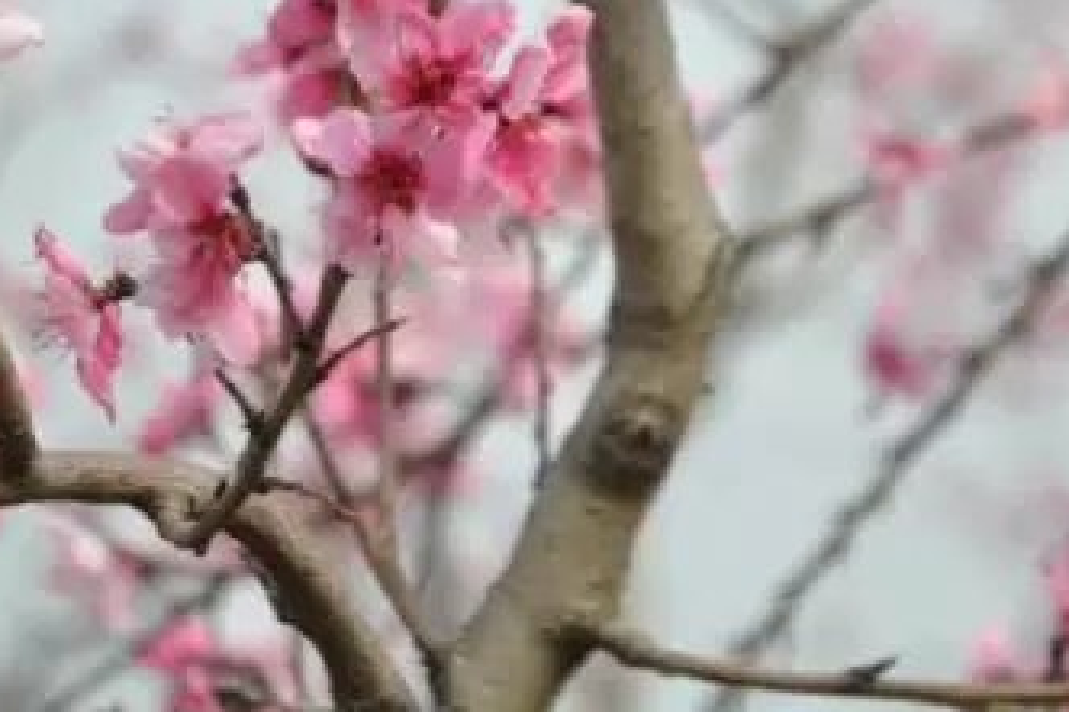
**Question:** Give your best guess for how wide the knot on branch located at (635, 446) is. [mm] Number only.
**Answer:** 17

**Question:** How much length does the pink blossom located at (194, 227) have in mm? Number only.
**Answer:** 44

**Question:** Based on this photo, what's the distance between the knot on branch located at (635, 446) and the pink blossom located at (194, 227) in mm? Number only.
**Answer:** 143

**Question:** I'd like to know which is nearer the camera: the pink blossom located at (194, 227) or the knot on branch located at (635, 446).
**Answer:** pink blossom

